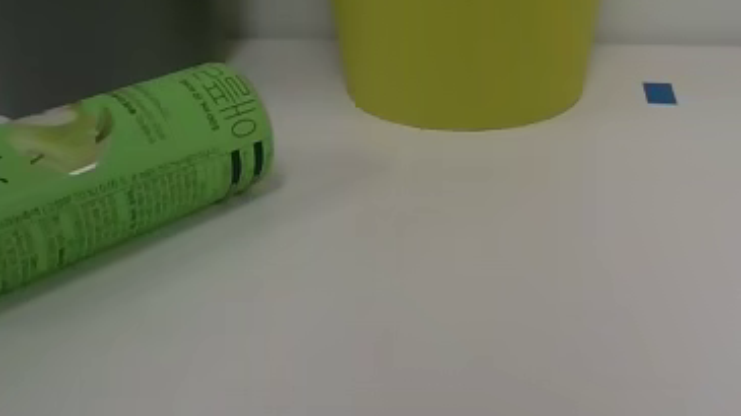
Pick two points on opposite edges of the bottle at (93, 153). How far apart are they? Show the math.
True size ≈ 6.1 cm
Opposite edges: (74, 104), (127, 238)
Apparent size = √((127 - 74)² + (238 - 104)²) = 144 px
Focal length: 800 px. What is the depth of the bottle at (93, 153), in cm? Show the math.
Distance from the camera = focal length · true size / apparent size = 800 · 6.1 / 144 = 33.9 cm
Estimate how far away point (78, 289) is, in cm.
33.3
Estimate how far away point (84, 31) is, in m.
0.46
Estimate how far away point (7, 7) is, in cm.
45.1
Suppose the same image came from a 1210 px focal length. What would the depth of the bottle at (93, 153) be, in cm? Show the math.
Distance from the camera = focal length · true size / apparent size = 1210 · 6.1 / 144 = 51.3 cm
